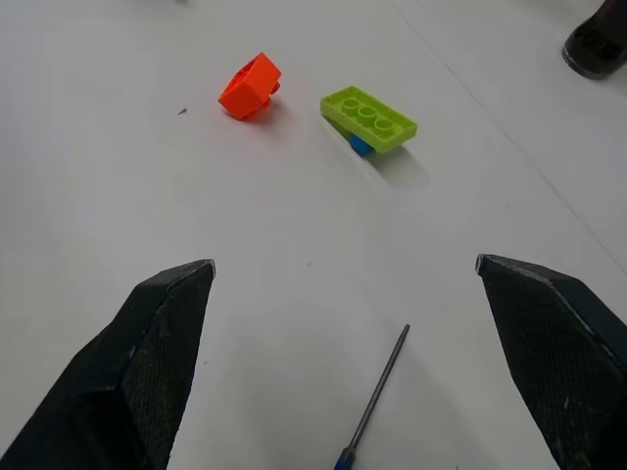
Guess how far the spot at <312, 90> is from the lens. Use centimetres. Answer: 28.5 centimetres
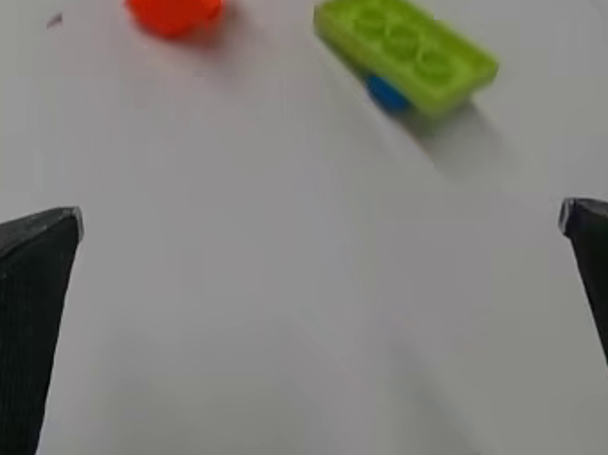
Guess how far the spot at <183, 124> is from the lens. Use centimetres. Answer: 23.6 centimetres
